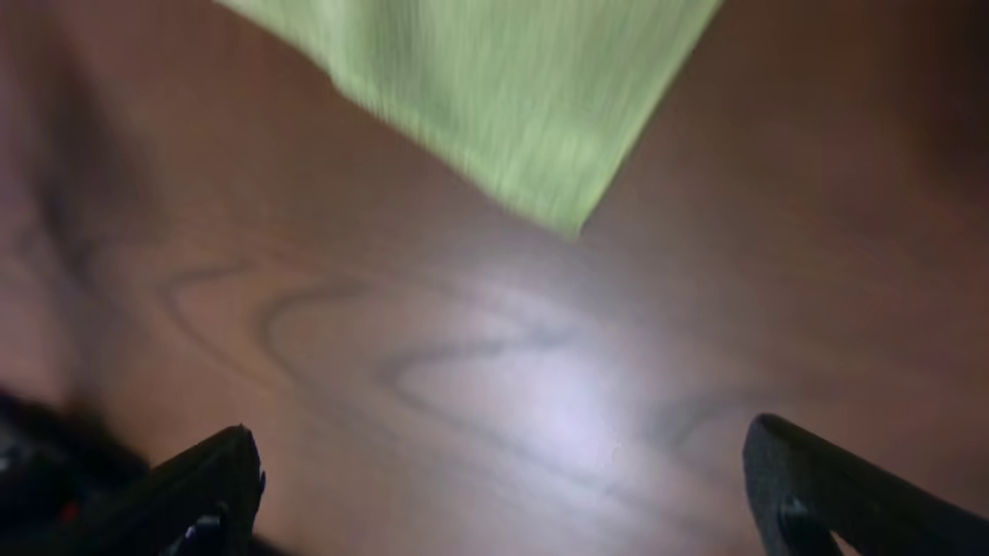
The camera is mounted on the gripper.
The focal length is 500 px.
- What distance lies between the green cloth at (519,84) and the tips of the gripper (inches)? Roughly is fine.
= 6
